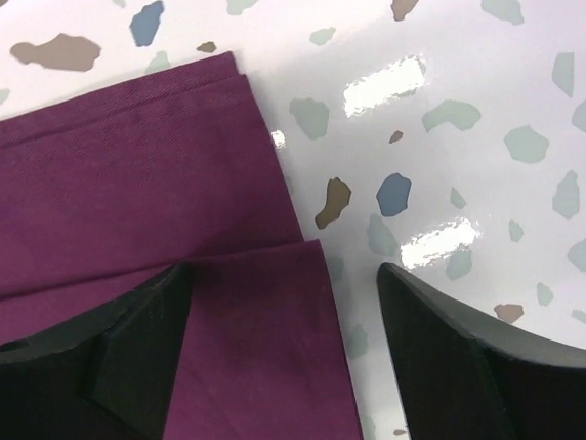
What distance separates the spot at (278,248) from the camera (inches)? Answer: 5.8 inches
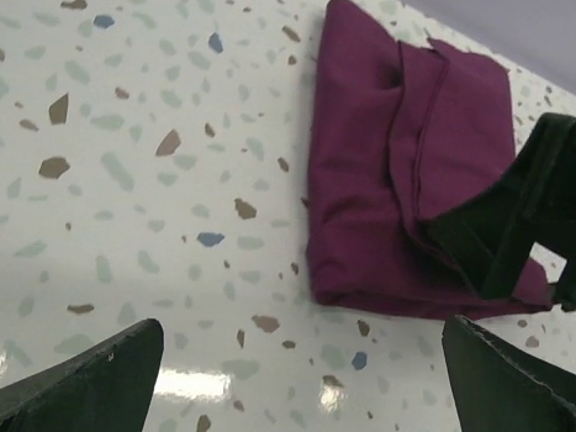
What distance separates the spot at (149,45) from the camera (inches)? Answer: 15.7 inches
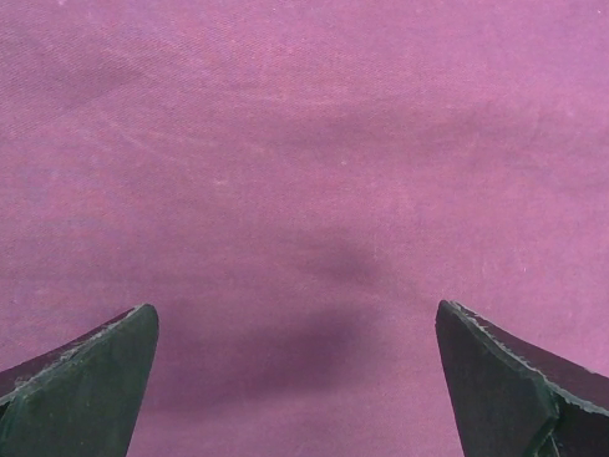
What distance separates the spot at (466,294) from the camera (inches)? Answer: 7.6 inches
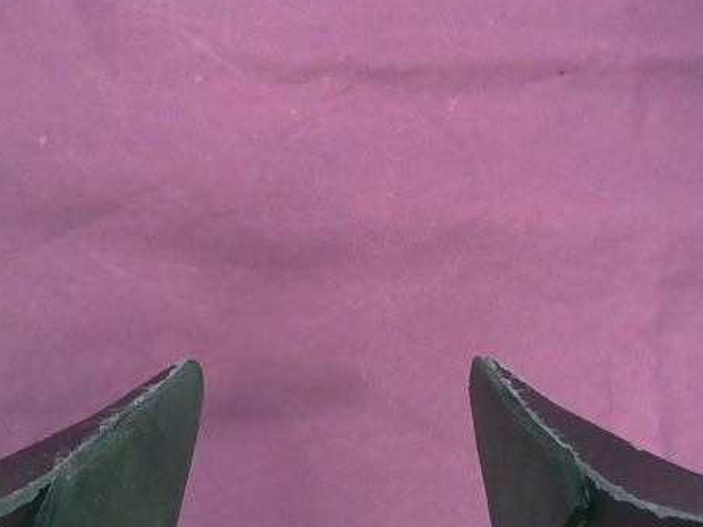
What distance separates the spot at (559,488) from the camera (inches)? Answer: 3.3 inches
